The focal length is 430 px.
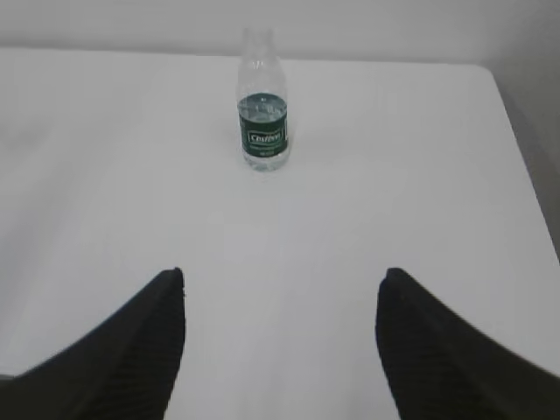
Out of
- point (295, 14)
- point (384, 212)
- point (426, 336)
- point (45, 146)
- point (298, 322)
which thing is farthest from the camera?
point (295, 14)

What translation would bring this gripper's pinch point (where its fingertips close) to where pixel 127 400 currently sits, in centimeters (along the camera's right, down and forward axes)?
(-2.7, 1.2, -4.2)

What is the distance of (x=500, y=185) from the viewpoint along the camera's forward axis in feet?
1.691

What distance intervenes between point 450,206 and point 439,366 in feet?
1.461

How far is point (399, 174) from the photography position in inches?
20.95

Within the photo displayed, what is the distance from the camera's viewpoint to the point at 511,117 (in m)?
0.781

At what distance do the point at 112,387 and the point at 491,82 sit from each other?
2.365ft

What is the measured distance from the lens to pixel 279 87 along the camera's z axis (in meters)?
0.471

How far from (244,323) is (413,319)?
1.077 feet

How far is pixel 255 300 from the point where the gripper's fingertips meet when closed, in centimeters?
30.6

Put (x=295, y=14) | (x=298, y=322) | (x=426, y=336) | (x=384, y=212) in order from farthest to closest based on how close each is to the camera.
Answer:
(x=295, y=14) → (x=384, y=212) → (x=298, y=322) → (x=426, y=336)

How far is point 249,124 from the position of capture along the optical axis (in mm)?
490

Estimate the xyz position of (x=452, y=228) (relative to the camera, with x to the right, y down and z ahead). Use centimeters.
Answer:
(18.6, 3.8, 47.1)

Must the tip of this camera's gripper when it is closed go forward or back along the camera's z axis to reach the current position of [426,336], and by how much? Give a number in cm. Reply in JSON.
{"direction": "back", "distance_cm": 3.5}

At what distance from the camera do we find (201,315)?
0.407 m

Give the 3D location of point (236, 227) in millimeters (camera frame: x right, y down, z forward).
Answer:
(-51, 37, 481)

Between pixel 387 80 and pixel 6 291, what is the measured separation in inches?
22.59

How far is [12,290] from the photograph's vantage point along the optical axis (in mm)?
430

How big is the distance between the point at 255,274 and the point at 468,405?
0.377 m

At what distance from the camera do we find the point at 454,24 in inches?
26.30

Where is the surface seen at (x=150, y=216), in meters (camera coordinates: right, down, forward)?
(-0.151, 0.026, 0.494)

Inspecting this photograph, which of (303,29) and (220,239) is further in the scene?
(303,29)

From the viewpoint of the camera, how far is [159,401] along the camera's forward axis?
9.9 centimetres

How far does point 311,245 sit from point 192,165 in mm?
195

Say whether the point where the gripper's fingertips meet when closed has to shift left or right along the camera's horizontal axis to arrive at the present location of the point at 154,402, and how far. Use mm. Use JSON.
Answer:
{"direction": "left", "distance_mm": 27}

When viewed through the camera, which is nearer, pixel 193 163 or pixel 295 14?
pixel 193 163
